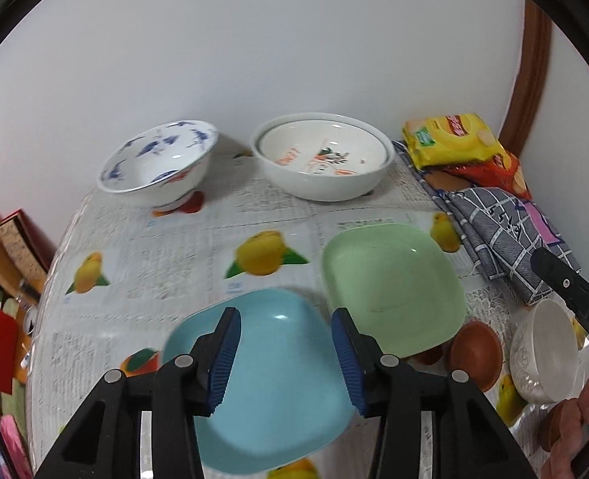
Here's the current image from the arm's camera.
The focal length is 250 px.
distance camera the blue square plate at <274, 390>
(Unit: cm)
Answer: 17 centimetres
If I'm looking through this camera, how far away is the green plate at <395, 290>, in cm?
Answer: 24 centimetres
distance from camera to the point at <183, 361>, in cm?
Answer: 7 centimetres
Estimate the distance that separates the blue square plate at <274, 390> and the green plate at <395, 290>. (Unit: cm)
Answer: 16 centimetres
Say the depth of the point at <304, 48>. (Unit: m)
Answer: 0.30 metres
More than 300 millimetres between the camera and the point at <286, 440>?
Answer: nope
